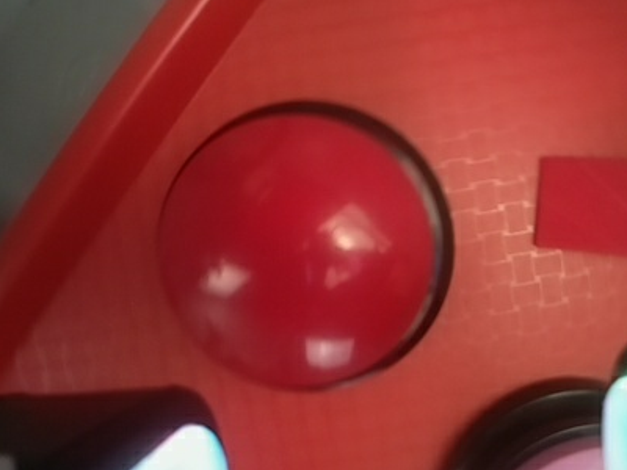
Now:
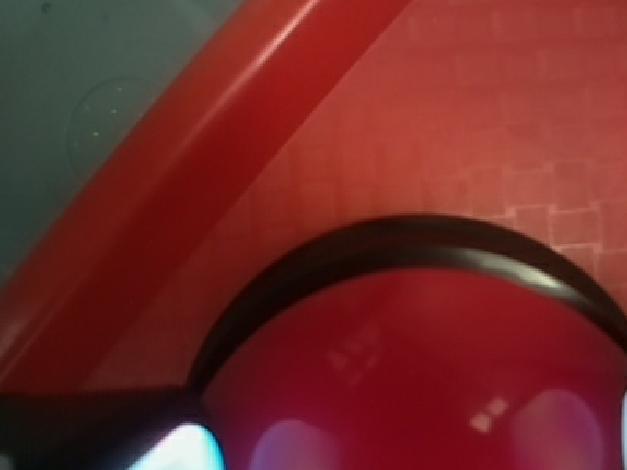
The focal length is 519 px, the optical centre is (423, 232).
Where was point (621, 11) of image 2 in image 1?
out of view
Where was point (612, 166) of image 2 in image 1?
[413, 70]
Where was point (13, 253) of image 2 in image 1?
[27, 185]
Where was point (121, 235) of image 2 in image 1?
[116, 128]
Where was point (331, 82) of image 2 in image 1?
[234, 31]
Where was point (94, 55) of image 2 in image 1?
[74, 33]
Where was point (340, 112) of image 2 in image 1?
[242, 49]
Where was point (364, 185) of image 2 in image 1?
[261, 93]
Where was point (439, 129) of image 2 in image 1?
[304, 55]
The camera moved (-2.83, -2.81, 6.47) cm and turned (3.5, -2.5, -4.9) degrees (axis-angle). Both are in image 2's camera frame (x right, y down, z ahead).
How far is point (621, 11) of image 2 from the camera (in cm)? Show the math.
Same point in image 1: out of view, so can't triangulate
Depth by eye: about 10.0 cm
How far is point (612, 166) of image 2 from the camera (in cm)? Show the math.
Same point in image 1: (413, 70)
Lens distortion: small
Corrected for the turn = (413, 70) rotated by (-3.5, 2.5, 4.9) degrees = (448, 105)
Disparity in x = 448 - 612 = -164 px
Pixels from centre = 448 - 423 = 25 px
Depth = (focal length * move right - pixels from centre * move ahead) / disparity = (519 * (-2.83) - 25 * 6.47) / (-164) = (-1468.77 - 161.75) / (-164) = -1630.52 / (-164) = 9.9 cm
